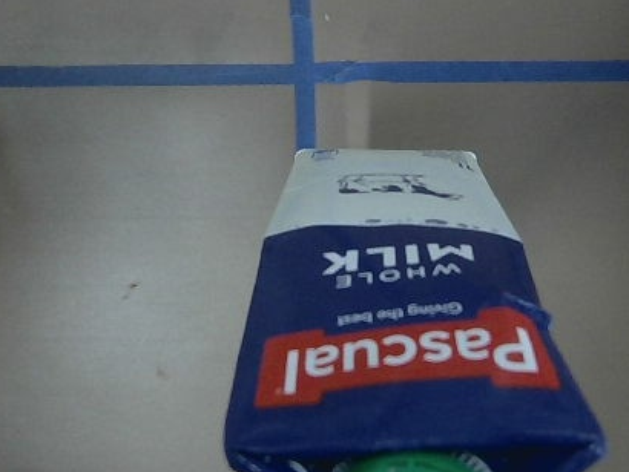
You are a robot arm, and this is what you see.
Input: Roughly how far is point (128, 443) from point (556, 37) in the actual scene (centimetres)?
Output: The distance is about 31.4 cm.
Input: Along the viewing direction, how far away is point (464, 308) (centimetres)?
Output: 14.9 cm, roughly.
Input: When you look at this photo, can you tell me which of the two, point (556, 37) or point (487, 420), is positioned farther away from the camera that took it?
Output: Point (556, 37) is further.
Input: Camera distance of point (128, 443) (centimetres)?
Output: Estimated at 41.0 cm.
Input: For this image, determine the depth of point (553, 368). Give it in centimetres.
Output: It's 13.3 cm away.
